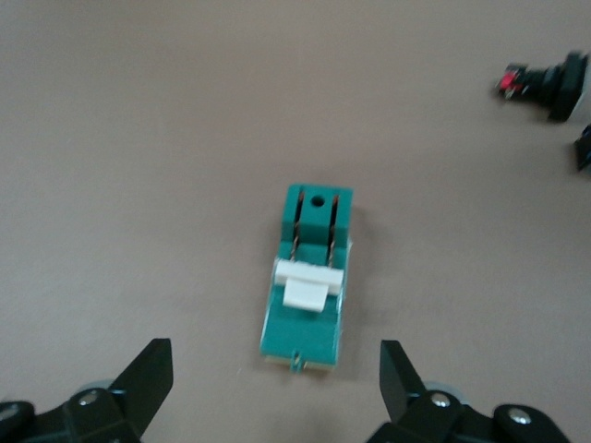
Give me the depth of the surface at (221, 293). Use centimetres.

24.5 centimetres

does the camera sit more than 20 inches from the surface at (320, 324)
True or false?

False

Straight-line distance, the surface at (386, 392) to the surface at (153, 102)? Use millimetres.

324 millimetres

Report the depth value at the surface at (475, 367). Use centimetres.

21.4 centimetres

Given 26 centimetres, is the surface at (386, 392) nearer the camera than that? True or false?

True

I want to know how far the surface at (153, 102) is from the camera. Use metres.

0.342 metres

